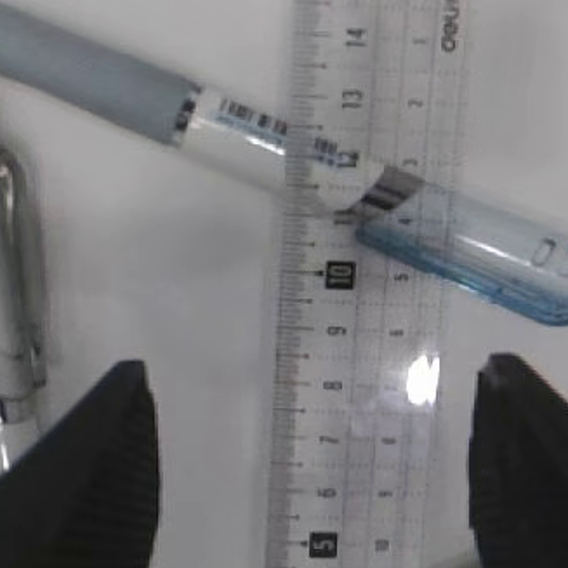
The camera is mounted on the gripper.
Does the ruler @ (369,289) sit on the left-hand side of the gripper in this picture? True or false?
False.
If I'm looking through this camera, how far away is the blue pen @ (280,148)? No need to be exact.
Around 15 centimetres.
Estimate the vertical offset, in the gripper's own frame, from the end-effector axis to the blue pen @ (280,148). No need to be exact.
2 centimetres up.
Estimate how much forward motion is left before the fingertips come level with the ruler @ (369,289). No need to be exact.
Around 4 centimetres.
